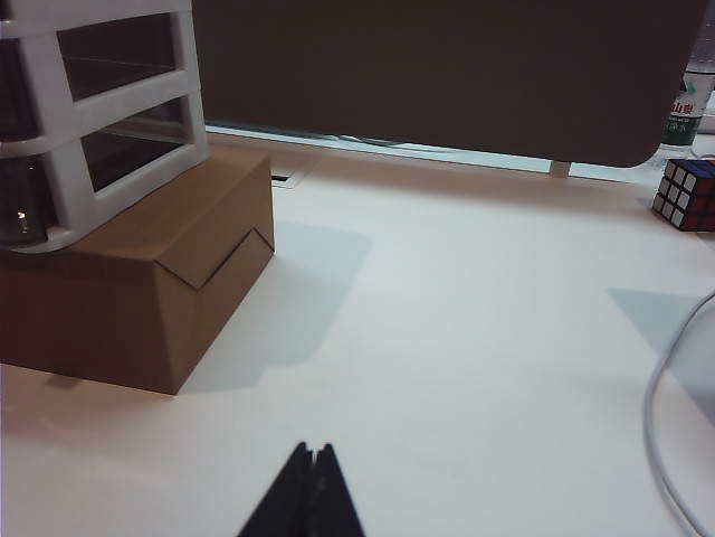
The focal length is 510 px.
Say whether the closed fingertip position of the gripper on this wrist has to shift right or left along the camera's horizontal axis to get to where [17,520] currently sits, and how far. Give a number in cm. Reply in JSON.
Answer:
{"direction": "left", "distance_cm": 14.9}

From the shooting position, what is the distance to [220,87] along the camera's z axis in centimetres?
69.1

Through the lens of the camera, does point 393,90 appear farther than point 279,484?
Yes

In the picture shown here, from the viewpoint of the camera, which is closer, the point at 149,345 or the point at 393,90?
the point at 149,345

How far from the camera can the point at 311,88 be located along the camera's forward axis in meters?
0.660

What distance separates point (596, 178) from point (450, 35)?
25.6cm

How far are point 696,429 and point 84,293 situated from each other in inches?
13.97

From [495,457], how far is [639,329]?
0.592ft

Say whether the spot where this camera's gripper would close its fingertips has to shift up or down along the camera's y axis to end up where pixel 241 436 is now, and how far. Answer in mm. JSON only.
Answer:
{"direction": "down", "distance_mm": 55}

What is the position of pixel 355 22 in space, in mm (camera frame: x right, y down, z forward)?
(-10, -290, 607)

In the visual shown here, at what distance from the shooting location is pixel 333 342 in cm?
34.8

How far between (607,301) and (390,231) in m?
0.200

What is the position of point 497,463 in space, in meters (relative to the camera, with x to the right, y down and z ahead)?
(0.071, 0.105, 0.272)

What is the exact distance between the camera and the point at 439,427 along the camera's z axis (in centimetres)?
29.0

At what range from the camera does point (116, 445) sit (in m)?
0.268

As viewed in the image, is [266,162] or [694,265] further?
[694,265]

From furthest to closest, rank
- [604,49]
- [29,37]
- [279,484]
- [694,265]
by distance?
[604,49] > [694,265] > [29,37] > [279,484]

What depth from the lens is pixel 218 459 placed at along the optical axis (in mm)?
265

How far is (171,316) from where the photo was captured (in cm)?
27.8

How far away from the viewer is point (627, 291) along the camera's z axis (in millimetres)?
427

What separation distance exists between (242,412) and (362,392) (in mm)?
71

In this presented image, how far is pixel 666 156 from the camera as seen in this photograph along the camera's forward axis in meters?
0.691

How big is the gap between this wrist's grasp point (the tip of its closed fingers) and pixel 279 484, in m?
0.012

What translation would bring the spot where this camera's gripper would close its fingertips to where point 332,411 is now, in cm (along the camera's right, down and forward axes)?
(-0.9, 4.7, 20.0)

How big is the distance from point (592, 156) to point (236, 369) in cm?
50.6

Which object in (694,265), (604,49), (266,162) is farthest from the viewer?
(604,49)

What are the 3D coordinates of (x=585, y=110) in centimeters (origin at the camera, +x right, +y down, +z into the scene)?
(25.8, -18.2, 59.3)
